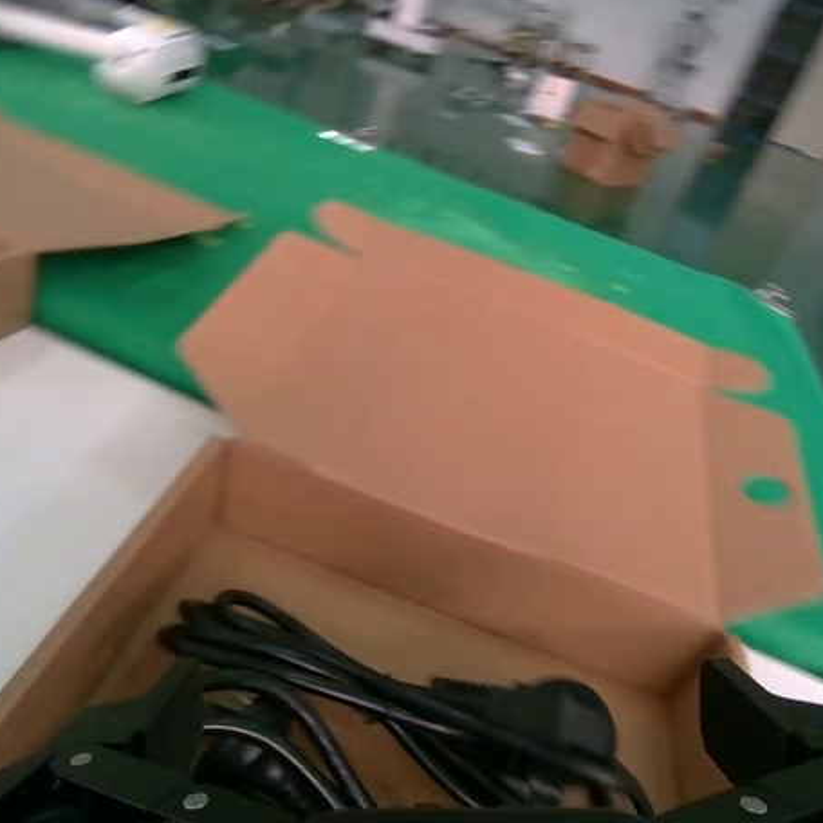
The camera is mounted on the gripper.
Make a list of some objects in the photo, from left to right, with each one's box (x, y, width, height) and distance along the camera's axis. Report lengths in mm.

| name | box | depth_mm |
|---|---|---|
| black power cable | [161, 590, 492, 228] | 250 |
| brown cardboard carton | [563, 99, 117, 89] | 3411 |

